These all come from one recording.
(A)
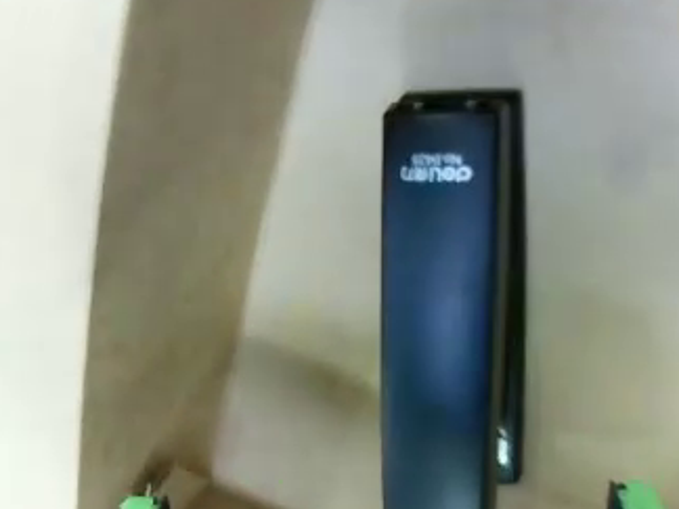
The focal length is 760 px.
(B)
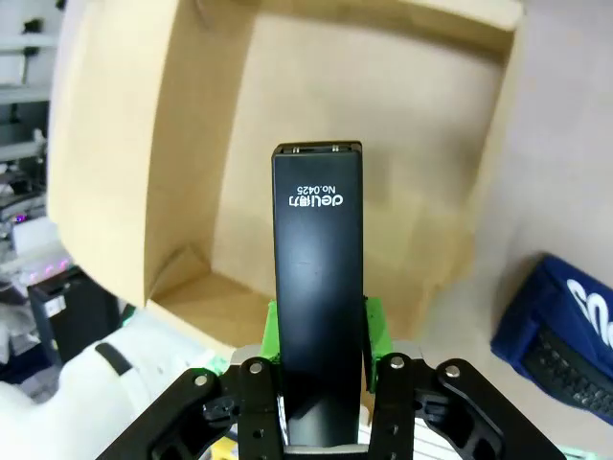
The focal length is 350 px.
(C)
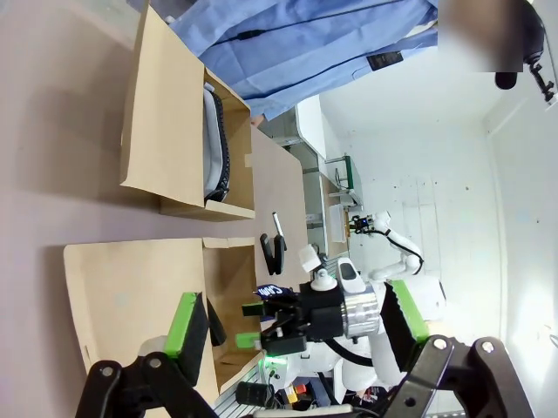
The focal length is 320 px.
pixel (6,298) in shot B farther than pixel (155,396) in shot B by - 118.5 cm
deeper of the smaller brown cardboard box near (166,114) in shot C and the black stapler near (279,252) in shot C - The black stapler
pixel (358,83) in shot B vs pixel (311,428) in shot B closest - Pixel (311,428) in shot B
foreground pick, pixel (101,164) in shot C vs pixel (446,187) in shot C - Pixel (101,164) in shot C
